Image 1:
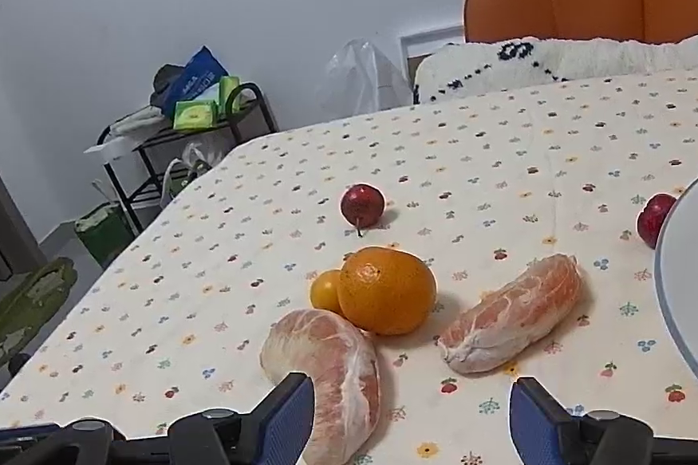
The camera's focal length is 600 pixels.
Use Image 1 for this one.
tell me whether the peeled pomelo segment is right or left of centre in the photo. right
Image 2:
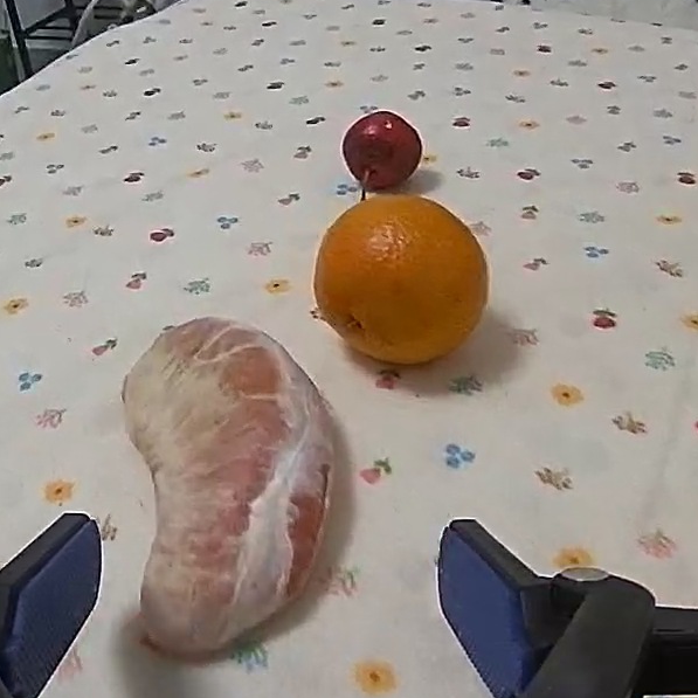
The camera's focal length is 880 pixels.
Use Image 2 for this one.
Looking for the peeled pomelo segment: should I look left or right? left
